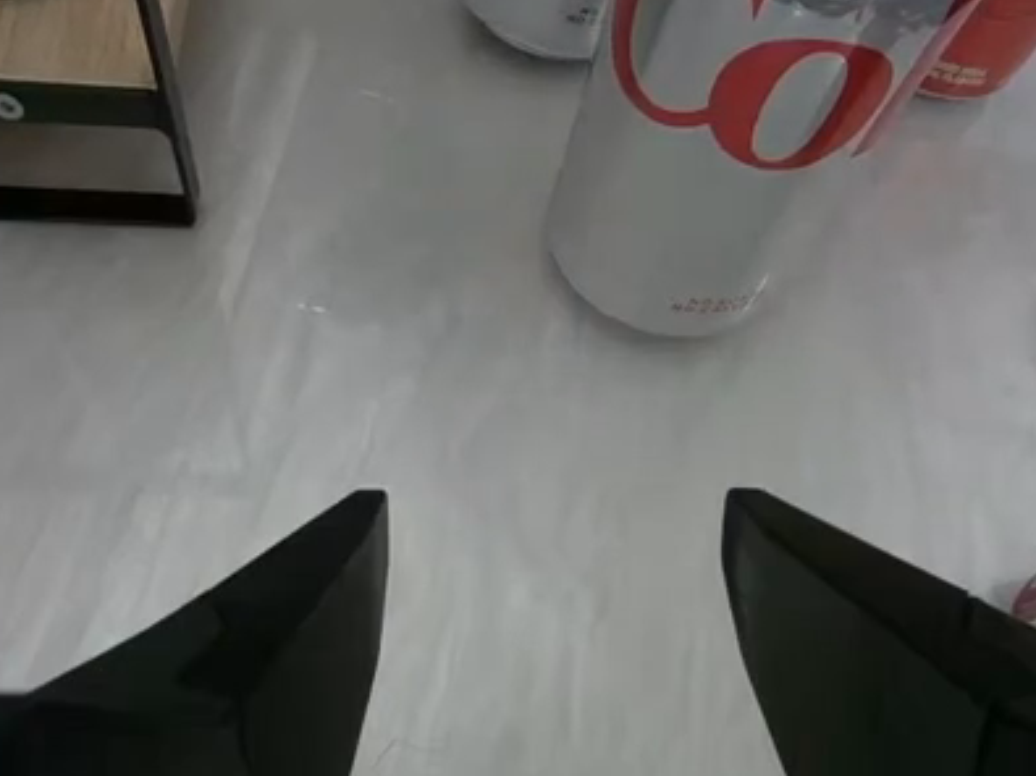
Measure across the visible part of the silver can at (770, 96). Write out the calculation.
Physical span ~ 5.6 cm
Opposite edges: (608, 46), (883, 131)
Span in the image = sqrt((883 - 608)**2 + (131 - 46)**2) = 288 px
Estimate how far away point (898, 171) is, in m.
0.279
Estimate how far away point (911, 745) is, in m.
0.067
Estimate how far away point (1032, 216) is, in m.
0.278
